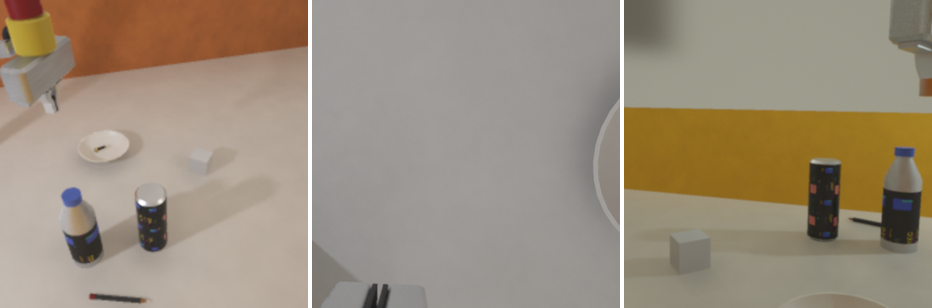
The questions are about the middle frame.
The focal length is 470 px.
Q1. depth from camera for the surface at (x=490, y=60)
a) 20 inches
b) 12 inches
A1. b

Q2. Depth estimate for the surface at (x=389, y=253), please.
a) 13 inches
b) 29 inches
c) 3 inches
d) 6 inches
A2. a

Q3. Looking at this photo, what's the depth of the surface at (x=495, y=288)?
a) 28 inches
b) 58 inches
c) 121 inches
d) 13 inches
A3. d

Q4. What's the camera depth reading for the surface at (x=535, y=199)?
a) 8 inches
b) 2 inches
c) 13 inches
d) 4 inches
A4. c

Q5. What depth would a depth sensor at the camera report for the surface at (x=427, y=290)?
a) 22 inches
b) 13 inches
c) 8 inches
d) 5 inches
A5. b

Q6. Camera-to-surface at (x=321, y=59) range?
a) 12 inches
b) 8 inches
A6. a

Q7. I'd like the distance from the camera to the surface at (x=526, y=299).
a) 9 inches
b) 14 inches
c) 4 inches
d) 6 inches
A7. b

